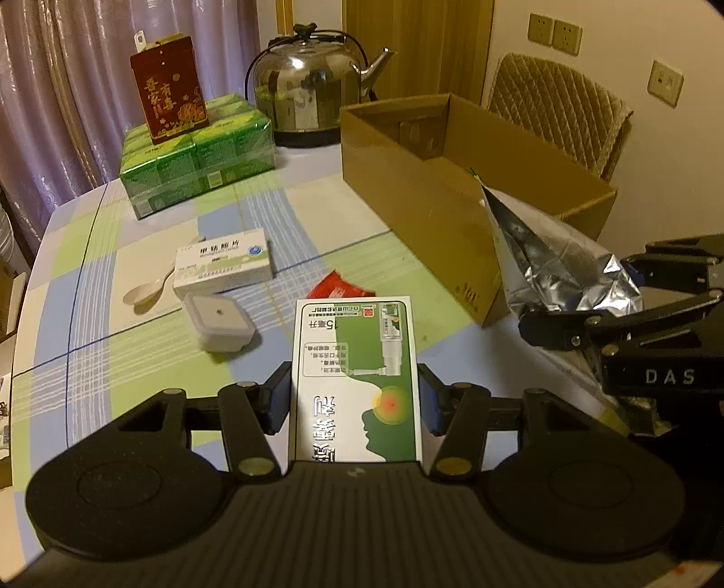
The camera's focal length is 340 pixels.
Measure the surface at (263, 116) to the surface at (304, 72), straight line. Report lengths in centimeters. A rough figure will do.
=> About 10 centimeters, straight-line.
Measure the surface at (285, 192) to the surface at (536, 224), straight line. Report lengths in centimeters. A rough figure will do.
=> About 41 centimeters, straight-line.
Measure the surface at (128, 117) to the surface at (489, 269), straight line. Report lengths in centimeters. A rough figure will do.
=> About 136 centimeters, straight-line.
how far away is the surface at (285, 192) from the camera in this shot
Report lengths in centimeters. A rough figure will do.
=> Close to 49 centimeters.
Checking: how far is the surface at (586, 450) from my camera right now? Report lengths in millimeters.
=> 61 millimeters.
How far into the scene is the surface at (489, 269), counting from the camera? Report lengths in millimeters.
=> 299 millimeters or so.
